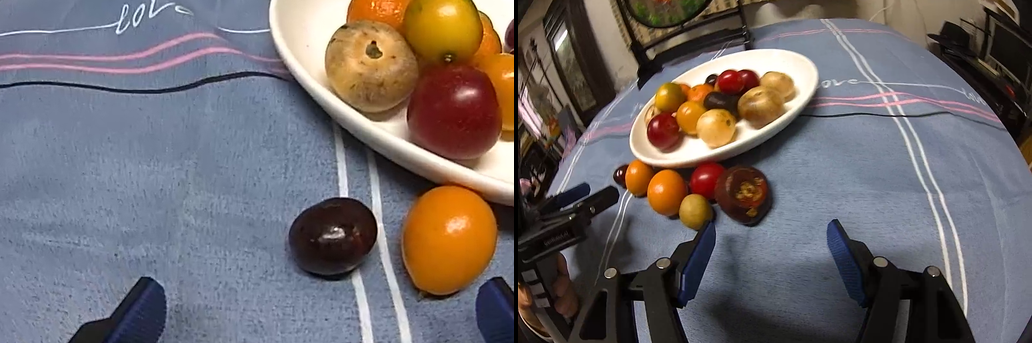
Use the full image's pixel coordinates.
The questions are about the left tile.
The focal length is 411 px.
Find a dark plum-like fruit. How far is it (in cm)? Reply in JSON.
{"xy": [334, 237], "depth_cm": 13.5}
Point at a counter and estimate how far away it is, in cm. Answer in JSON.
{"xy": [53, 154], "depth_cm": 17.1}
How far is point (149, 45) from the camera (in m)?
0.23
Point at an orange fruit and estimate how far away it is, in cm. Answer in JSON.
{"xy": [447, 239], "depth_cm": 13.1}
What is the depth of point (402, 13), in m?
0.20
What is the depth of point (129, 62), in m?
0.22
